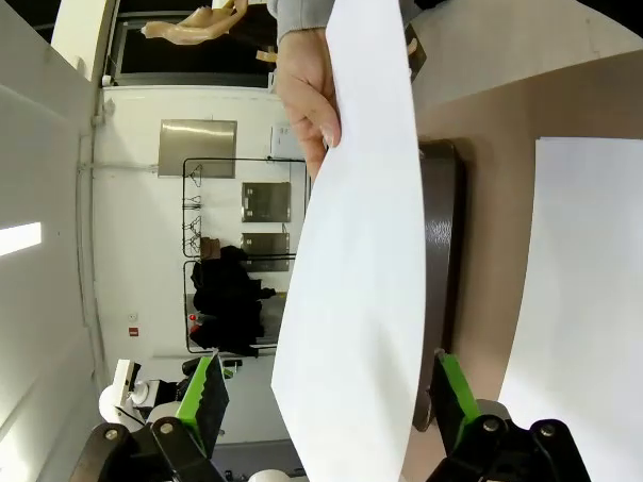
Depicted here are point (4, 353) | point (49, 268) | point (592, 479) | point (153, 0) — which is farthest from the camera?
point (153, 0)

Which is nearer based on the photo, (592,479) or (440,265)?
(592,479)

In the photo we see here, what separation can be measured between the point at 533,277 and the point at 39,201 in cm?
344.5

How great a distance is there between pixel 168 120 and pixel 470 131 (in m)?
4.02

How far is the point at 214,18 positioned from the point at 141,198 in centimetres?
259.8

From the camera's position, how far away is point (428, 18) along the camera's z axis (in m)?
1.97

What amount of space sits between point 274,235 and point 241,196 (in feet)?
1.88

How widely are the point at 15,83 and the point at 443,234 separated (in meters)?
2.99

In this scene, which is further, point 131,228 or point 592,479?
point 131,228

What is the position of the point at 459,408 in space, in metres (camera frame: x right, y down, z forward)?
(0.040, 0.048, 0.099)

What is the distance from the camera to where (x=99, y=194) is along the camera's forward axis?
3.70 m

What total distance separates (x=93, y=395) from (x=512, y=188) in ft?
14.69

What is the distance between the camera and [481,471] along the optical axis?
2.83 inches

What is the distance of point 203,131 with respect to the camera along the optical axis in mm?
3905

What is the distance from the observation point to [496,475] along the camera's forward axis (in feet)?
0.27

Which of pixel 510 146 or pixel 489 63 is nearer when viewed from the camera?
pixel 510 146

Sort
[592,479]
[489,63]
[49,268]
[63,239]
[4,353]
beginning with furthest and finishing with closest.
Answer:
[63,239] → [49,268] → [4,353] → [489,63] → [592,479]

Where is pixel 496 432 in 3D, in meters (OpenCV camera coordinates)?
(0.046, 0.050, 0.085)

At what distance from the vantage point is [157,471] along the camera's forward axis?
0.275ft

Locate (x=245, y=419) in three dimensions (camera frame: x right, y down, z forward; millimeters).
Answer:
(-955, 2222, 4371)

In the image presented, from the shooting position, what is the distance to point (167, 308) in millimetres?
4068

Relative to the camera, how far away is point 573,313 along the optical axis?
27.7 centimetres

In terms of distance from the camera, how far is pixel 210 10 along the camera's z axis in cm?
175.4
